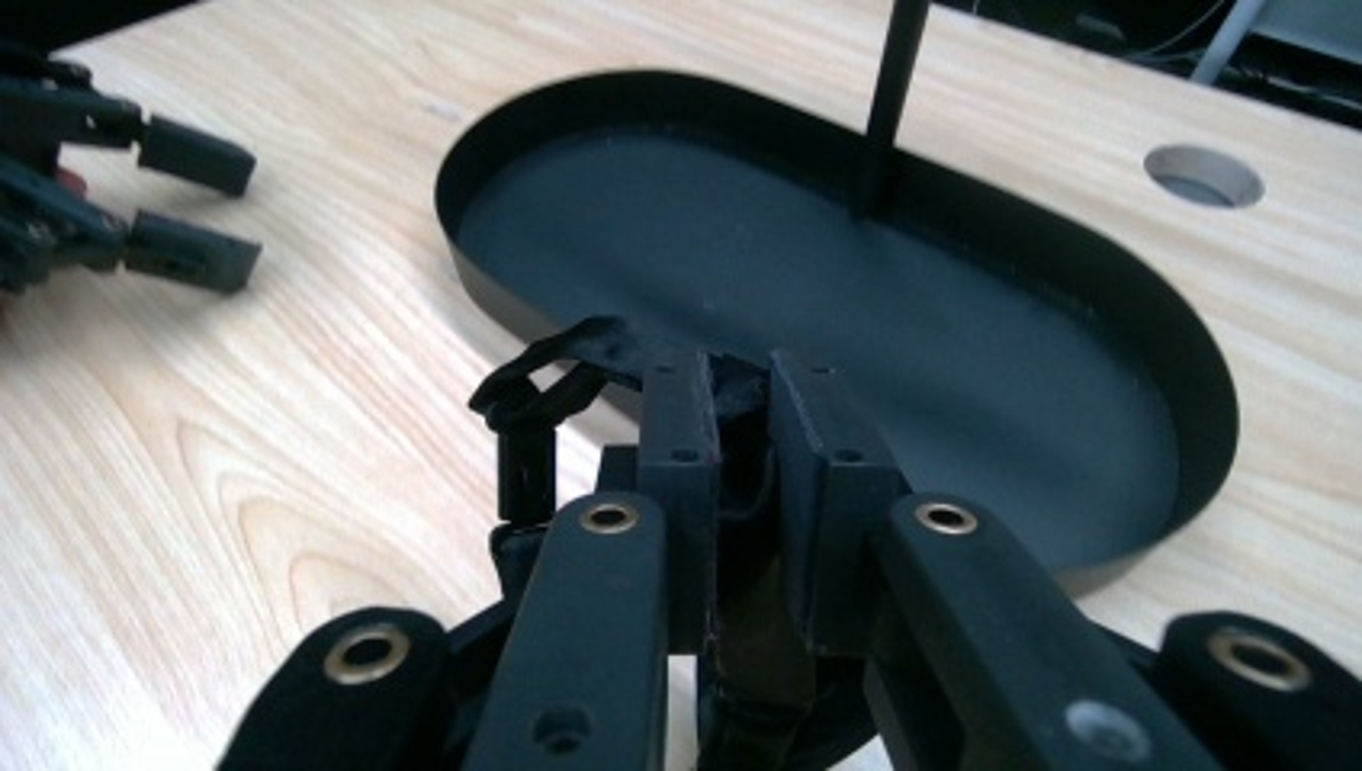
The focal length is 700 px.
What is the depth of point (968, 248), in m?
0.28
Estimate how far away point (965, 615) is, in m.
0.06
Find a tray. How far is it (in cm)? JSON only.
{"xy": [1199, 377], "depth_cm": 21.8}
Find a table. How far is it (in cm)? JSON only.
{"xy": [197, 200], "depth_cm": 31.7}
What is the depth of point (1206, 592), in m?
0.20
